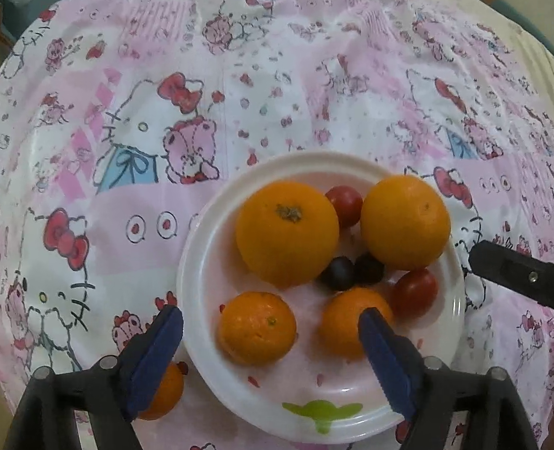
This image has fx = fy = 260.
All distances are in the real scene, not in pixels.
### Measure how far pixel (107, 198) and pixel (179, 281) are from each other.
0.086 metres

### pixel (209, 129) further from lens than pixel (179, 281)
yep

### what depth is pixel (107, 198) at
0.159 metres

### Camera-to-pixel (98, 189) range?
0.160 metres

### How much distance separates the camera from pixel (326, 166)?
0.188 metres

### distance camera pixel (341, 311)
0.142 metres

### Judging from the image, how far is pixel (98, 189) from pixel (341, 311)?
0.189 metres

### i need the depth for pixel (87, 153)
0.168 metres

